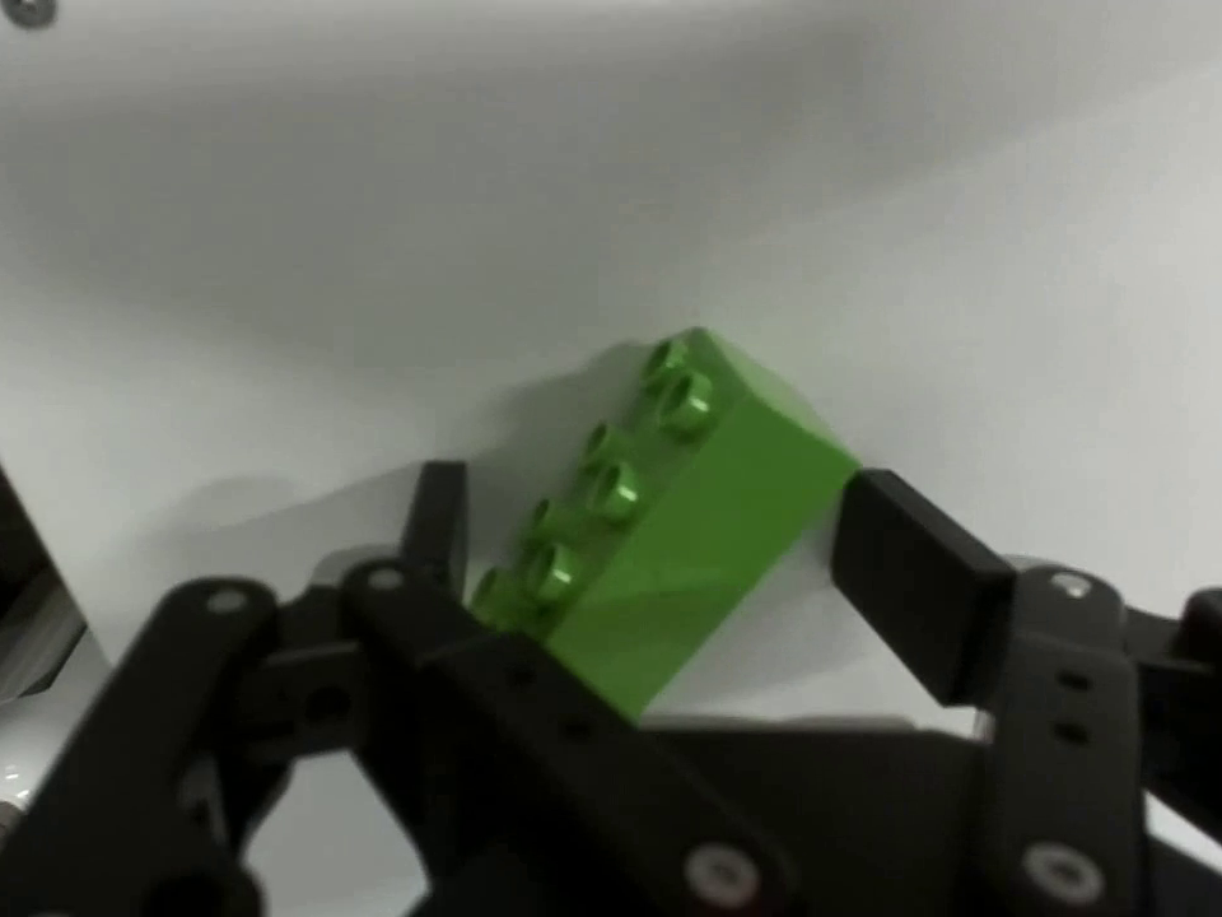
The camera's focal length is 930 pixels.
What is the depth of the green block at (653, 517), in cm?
14.3
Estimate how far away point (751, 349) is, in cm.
14.7
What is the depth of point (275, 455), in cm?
15.5
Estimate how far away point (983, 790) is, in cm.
7.5
